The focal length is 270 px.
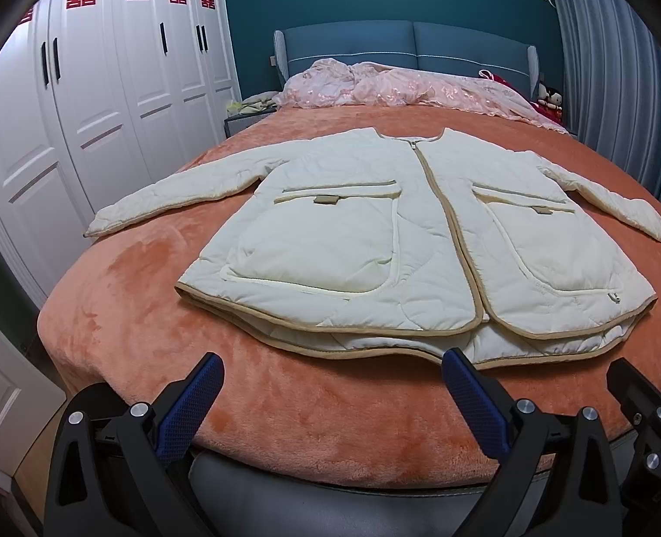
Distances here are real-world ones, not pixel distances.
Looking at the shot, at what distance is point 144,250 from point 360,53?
181.4 cm

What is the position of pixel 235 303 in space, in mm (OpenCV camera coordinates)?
(-70, 26, 187)

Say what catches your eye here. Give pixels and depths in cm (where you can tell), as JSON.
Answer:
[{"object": "cream quilted jacket", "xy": [374, 234], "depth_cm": 23.0}, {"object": "orange bed", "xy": [127, 304], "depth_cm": 22.1}, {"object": "wardrobe", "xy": [92, 100]}]

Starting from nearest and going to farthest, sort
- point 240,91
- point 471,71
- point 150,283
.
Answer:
1. point 150,283
2. point 471,71
3. point 240,91

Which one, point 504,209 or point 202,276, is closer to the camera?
point 202,276

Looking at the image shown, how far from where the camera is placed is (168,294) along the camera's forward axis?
0.23 m

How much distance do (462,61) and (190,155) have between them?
1.90 metres

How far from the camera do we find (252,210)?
1.012ft

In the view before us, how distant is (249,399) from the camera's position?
151mm

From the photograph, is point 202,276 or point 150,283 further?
point 150,283

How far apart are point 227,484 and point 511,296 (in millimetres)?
228

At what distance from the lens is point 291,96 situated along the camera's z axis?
4.309ft

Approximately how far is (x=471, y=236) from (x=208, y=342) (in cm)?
24.3

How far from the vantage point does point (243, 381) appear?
0.16 meters

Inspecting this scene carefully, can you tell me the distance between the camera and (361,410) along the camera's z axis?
14.1 cm

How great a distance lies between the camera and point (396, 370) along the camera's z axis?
0.16 metres

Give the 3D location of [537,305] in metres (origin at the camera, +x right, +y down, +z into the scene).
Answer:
(0.149, 0.026, 0.149)

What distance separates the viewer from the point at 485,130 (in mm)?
735
